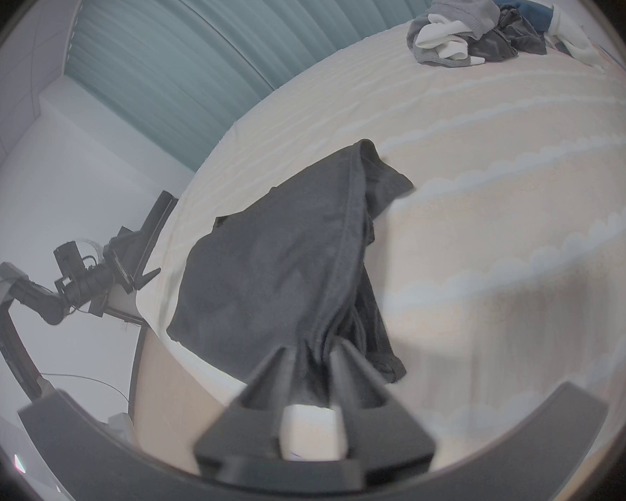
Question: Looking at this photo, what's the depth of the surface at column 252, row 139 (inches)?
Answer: 19.7 in.

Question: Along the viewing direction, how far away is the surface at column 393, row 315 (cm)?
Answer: 10.7 cm.

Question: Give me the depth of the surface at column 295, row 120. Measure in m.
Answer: 0.369 m.

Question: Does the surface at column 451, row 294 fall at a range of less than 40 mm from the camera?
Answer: No.

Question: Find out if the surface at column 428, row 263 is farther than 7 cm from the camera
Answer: Yes.

